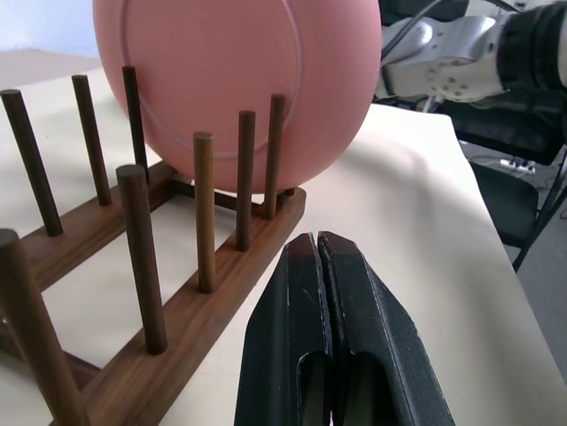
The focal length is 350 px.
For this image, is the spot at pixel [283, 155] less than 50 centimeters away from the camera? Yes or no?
Yes.

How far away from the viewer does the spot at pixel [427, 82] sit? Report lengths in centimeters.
32.9

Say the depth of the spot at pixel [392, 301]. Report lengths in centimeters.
7.0

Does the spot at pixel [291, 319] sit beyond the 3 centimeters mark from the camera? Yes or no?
Yes.

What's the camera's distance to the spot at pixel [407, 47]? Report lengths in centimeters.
32.4

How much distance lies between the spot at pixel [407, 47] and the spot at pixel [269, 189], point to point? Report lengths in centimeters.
21.8

